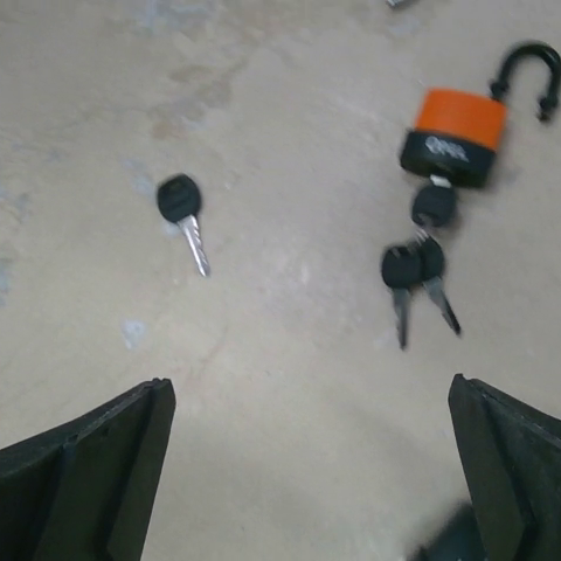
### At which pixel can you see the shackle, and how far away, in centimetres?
527,73, 26.6 centimeters

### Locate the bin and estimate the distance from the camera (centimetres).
No bin in view, so I can't say.

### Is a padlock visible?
yes

